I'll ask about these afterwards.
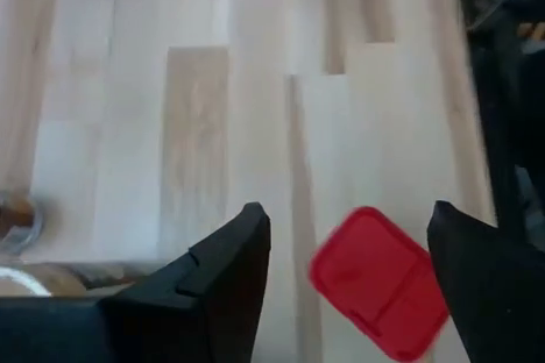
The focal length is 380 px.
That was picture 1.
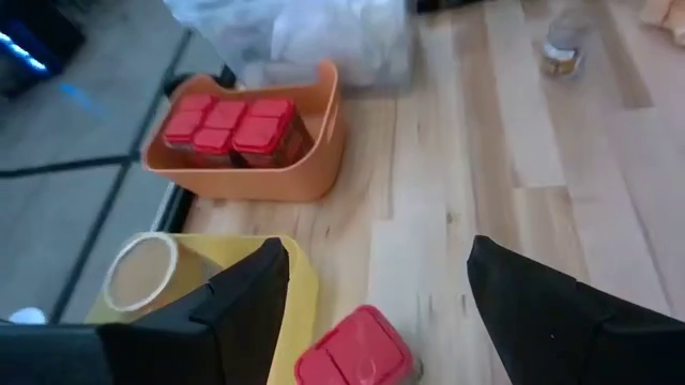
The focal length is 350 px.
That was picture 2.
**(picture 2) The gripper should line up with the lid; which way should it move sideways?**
left

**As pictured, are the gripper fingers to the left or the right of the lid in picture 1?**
left

